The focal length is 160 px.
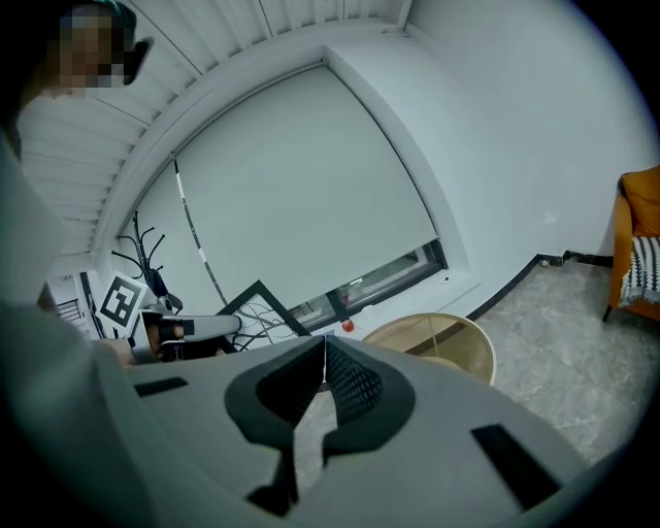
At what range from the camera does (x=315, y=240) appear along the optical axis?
3.365 ft

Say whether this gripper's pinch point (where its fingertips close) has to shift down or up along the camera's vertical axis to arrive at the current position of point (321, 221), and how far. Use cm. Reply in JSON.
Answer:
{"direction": "up", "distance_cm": 32.6}

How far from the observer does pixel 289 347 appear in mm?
89

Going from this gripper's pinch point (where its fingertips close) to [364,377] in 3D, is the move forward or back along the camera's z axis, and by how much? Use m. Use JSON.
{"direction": "back", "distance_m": 0.043}

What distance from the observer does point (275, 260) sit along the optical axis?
1053mm

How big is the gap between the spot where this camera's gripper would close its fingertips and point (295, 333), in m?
0.142

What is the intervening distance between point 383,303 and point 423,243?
0.522 m

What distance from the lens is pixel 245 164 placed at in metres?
0.988

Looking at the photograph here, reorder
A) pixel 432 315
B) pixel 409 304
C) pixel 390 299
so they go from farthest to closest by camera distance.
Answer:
pixel 390 299 > pixel 409 304 > pixel 432 315

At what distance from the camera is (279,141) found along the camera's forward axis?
95.9 centimetres

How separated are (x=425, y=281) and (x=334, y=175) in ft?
3.338

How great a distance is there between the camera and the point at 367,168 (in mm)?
958

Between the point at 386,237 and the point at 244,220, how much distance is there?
1002 millimetres

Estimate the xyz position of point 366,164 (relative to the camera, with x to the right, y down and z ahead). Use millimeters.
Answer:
(254, -673, 955)

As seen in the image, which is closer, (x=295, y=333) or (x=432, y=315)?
(x=295, y=333)

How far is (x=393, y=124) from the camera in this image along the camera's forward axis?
79.9 centimetres

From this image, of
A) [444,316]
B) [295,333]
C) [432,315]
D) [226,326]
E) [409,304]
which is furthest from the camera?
[409,304]

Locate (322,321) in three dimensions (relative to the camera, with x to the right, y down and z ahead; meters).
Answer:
(-0.058, 0.471, 1.206)

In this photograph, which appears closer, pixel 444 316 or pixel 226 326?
pixel 226 326

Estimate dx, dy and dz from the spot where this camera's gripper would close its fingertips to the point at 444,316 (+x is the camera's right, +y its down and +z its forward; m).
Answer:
(0.536, 0.193, 0.494)

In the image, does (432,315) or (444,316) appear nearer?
(444,316)

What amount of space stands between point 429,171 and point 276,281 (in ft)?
4.048

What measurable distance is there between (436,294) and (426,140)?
0.971 metres

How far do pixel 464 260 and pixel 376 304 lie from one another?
0.694 meters

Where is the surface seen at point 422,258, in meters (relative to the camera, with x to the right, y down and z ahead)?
(0.881, -0.040, 1.357)

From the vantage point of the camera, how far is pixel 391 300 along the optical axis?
3.606 ft

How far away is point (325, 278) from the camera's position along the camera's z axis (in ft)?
3.445
